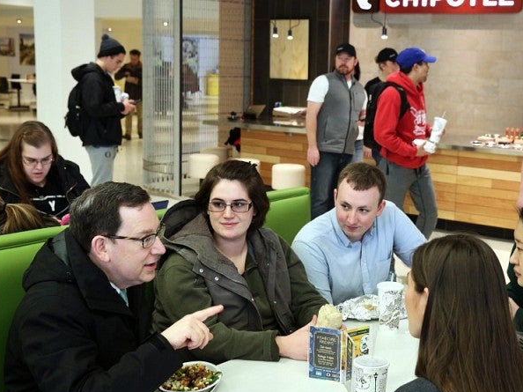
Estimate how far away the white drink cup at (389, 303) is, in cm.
277.7
